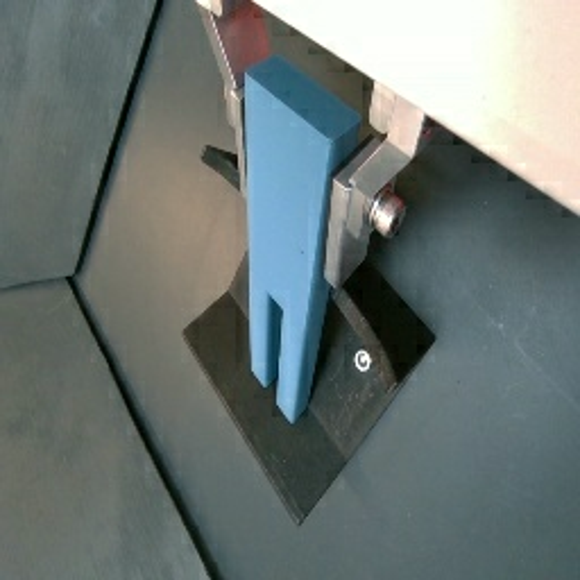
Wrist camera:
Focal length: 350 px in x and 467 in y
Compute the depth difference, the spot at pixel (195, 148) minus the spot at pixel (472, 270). roughly 99 millimeters
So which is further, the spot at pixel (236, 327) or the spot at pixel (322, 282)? the spot at pixel (236, 327)
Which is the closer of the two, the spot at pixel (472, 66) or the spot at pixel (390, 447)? the spot at pixel (472, 66)
